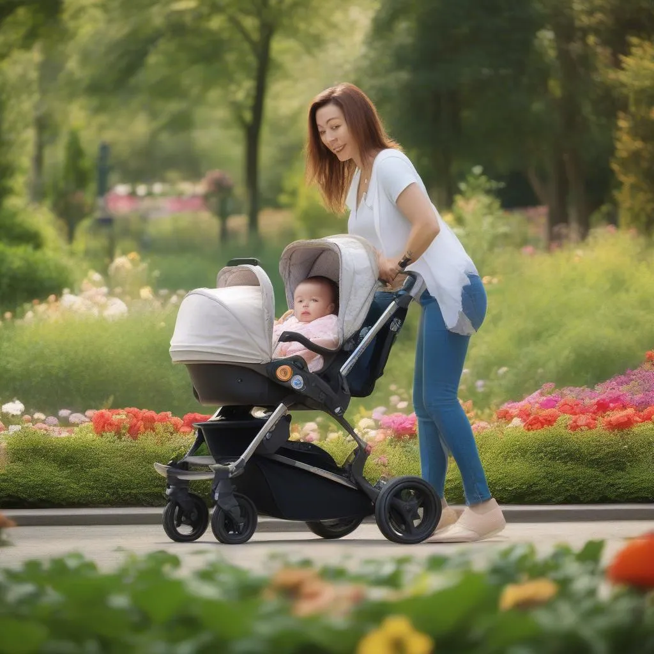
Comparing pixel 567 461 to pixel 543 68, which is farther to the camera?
pixel 543 68

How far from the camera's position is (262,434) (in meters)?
10.9

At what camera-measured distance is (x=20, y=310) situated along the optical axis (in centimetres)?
2703

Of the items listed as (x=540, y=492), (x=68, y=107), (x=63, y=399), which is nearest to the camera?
(x=540, y=492)

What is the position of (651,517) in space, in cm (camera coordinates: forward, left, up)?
(1371, -187, -110)

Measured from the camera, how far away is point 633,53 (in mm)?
34137

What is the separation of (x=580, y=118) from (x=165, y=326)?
78.8 feet

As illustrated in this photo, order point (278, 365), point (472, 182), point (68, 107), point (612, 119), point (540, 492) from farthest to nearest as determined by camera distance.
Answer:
point (68, 107) → point (612, 119) → point (472, 182) → point (540, 492) → point (278, 365)

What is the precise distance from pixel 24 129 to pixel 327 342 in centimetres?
3221

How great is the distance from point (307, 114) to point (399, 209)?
2.81 feet

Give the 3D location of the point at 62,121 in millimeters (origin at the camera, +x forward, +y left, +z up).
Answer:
(68684, 7669, 5967)

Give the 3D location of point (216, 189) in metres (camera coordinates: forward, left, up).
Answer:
(78.86, 3.69, 4.58)

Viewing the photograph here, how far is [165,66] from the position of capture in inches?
2324

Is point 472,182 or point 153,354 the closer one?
point 153,354

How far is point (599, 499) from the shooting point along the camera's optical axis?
47.0 ft

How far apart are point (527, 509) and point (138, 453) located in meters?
2.53

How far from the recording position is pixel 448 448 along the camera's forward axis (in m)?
11.7

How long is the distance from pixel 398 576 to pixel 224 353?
4422 mm

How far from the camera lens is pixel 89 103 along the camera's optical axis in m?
62.9

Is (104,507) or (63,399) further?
(63,399)

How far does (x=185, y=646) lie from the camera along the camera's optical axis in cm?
503

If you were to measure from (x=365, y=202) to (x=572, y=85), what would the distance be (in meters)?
33.6

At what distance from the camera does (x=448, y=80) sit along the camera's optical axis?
4391 cm
